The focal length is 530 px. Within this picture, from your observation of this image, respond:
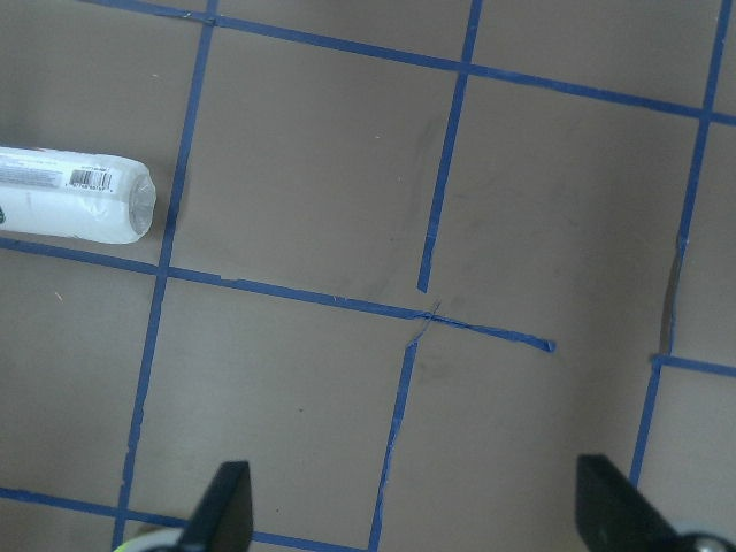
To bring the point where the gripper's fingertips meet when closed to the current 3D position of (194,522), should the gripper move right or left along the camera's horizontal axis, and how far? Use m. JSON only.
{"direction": "left", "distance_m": 0.050}

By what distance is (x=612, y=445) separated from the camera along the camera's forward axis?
0.520 m

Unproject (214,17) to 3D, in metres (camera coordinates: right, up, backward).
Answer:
(-0.144, 0.242, -0.495)

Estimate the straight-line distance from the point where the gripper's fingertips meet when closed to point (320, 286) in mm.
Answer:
356

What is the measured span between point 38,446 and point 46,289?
0.499 feet

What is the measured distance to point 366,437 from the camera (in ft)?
1.692

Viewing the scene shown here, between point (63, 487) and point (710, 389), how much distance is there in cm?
63.4

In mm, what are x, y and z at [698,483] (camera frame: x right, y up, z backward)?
(324, -203, -523)

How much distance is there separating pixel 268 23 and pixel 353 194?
0.581 feet

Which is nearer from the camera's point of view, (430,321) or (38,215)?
(38,215)

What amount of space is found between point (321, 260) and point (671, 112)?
1.186 feet

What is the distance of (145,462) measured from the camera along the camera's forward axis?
0.513 metres

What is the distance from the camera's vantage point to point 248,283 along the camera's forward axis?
0.507 metres

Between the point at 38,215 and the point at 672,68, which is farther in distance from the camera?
the point at 672,68

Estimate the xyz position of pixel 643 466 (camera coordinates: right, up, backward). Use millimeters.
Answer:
(268, -185, -522)

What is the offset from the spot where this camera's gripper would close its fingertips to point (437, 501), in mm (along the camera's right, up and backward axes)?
(54, -160, -359)

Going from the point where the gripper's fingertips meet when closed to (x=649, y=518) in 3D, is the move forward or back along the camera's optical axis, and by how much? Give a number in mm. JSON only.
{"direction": "back", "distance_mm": 49}

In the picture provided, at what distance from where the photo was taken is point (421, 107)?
1.649 feet

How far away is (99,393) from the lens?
0.509 m

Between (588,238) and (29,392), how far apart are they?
554mm

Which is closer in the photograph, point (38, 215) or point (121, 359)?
point (38, 215)

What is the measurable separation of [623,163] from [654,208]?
0.173ft

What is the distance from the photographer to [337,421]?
20.26 inches

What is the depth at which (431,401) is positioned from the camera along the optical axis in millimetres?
515

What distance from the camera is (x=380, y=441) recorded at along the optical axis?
1.694 ft
